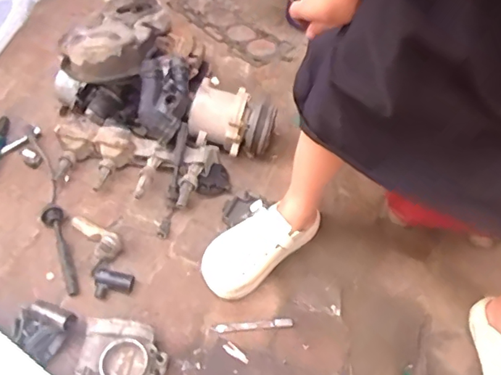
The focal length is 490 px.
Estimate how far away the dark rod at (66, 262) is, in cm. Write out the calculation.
Edge pixels: (50, 203), (69, 295)
Physical span ≈ 16.1 cm
Span in pixels = √((69 - 50)² + (295 - 203)²) = 94 px
Distance = focal length · physical span / span in pixels = 490 · 16.1 / 94 = 83.9 cm
